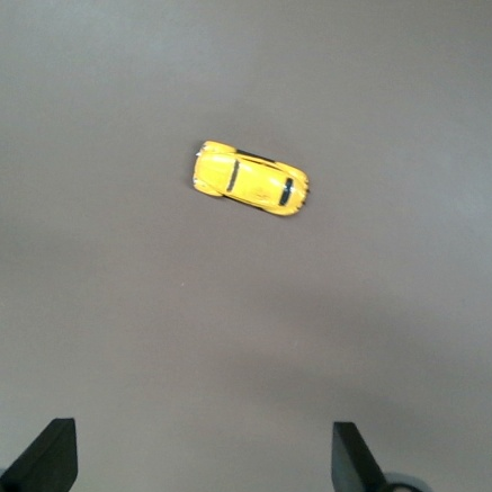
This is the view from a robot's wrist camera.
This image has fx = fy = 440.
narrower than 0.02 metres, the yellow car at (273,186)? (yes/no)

No.

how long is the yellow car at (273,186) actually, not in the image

Approx. 0.105 metres.

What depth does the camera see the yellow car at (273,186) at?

Approx. 0.384 metres.

